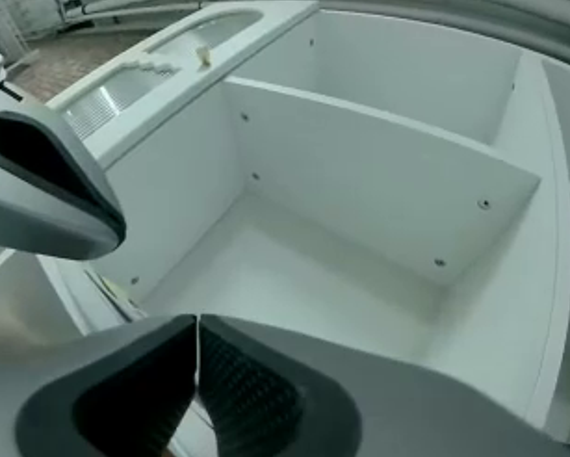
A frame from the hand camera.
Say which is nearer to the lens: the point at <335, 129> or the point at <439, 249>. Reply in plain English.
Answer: The point at <335, 129>.
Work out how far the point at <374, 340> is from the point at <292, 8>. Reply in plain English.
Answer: About 0.582 m, straight-line.
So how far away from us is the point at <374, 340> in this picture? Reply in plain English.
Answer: I'd estimate 0.393 m.
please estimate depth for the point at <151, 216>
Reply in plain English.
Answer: 0.351 m.
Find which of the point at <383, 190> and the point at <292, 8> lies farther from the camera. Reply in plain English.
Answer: The point at <292, 8> is further.
